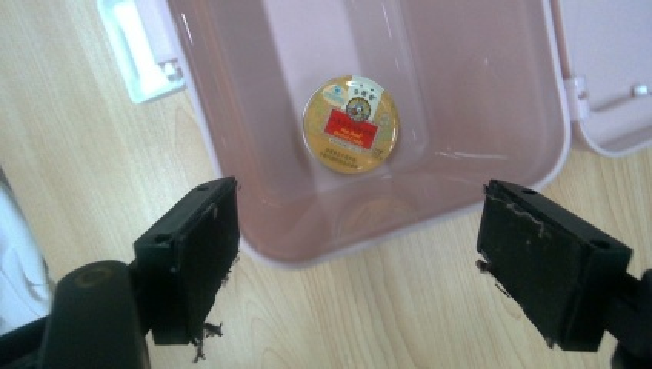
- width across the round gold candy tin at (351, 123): 0.069 meters
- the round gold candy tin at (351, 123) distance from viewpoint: 0.241 meters
